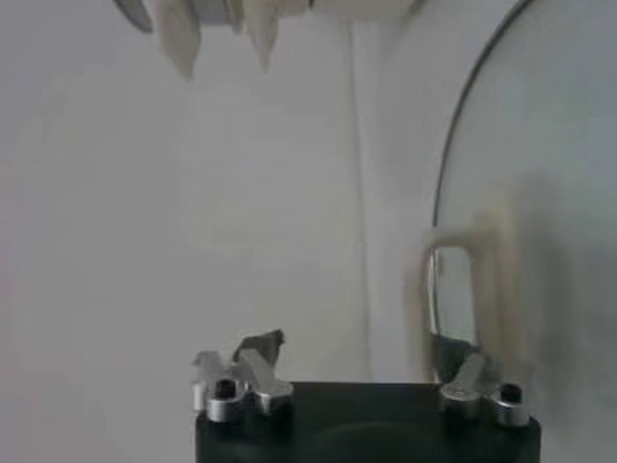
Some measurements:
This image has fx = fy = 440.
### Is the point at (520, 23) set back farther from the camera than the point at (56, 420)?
no

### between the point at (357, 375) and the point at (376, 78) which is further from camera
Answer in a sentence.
Of the pair the point at (357, 375) and the point at (376, 78), the one farther out is the point at (357, 375).

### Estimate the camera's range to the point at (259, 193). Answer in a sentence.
The photo places the point at (259, 193) at a depth of 61 cm.

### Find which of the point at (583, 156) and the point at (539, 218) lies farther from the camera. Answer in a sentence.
Given the point at (583, 156) and the point at (539, 218), the farther one from the lens is the point at (539, 218).

